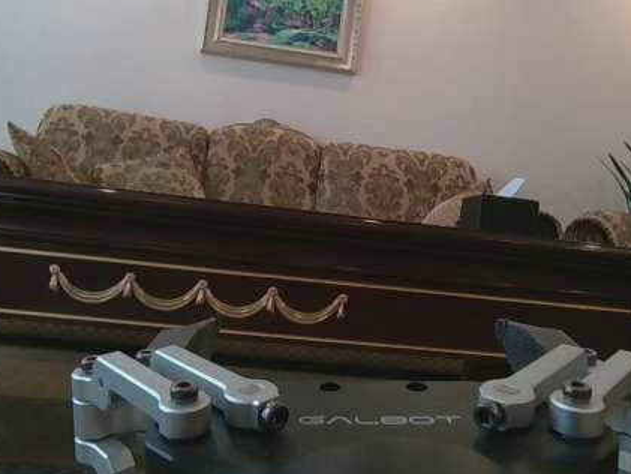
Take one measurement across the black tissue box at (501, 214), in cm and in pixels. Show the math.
Physical span ≈ 15.6 cm
Edge pixels: (461, 210), (537, 218)
Span in pixels = √((537 − 461)² + (218 − 210)²) = 76 px
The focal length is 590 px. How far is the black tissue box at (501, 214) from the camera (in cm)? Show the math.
Depth = focal length × physical span / span in pixels = 590 × 15.6 / 76 = 121.1 cm
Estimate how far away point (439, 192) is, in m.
2.74
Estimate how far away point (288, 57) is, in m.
3.04
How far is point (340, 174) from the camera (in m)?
2.72
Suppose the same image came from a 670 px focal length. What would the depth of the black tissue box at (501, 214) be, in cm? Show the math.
Depth = focal length × physical span / span in pixels = 670 × 15.6 / 76 = 137.5 cm
